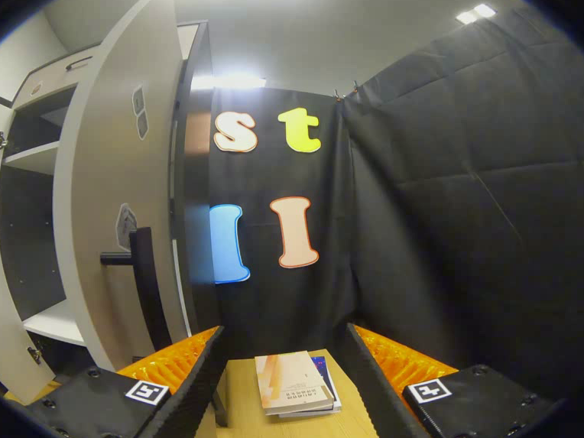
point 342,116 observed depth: 121.3 cm.
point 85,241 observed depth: 11.3 cm.
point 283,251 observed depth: 99.5 cm.
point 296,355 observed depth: 70.0 cm.
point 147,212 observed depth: 24.6 cm.
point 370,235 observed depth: 101.4 cm.
